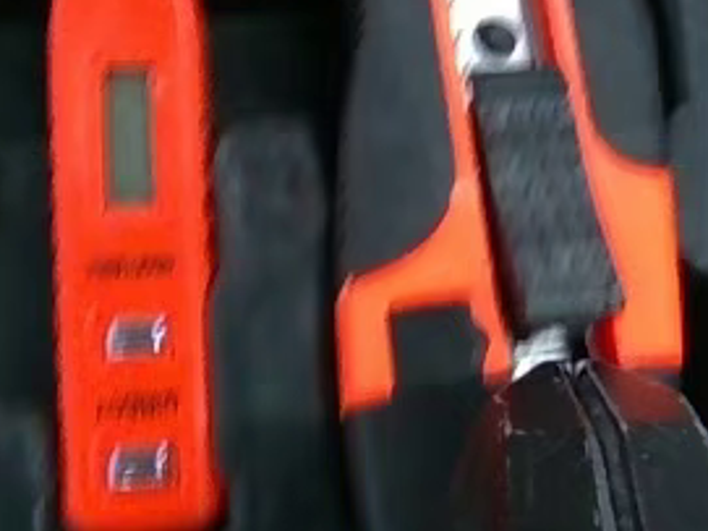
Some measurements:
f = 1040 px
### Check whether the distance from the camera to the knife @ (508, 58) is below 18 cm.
yes

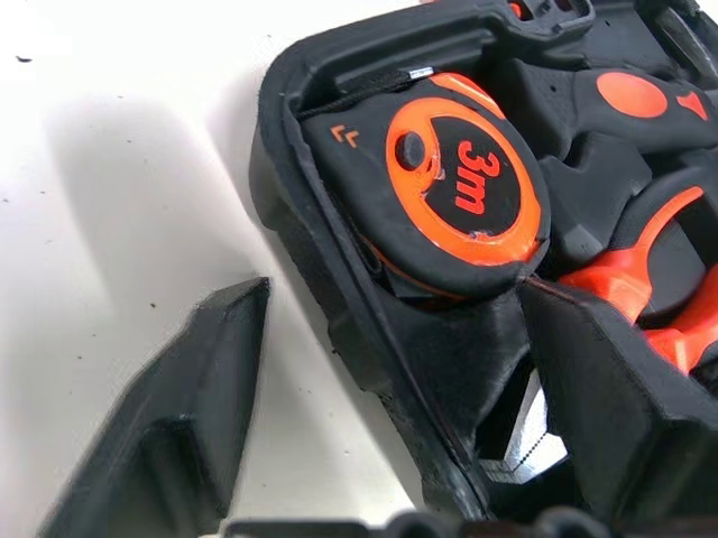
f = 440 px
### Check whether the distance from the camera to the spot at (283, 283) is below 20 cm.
yes

